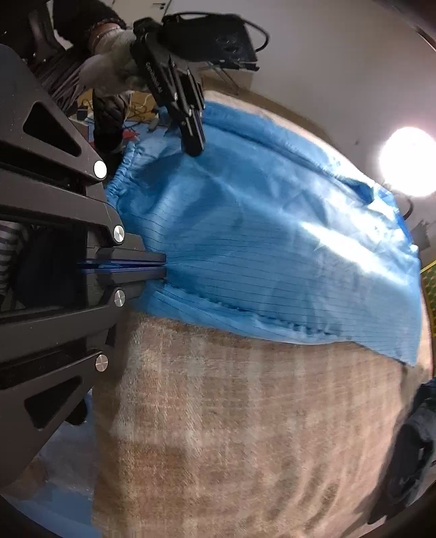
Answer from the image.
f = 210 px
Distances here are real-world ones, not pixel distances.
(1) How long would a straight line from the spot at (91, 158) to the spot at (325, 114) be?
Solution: 3.0 m
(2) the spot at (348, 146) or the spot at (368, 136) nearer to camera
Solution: The spot at (368, 136)
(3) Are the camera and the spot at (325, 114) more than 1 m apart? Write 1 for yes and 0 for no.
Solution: 1
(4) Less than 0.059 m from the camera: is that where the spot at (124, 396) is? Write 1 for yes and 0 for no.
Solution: 0
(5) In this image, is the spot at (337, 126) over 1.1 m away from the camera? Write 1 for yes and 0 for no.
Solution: 1
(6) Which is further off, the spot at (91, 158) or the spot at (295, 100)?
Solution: The spot at (295, 100)
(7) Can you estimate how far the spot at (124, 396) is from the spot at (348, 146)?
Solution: 2.7 m
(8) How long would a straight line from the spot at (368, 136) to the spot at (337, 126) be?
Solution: 0.6 m
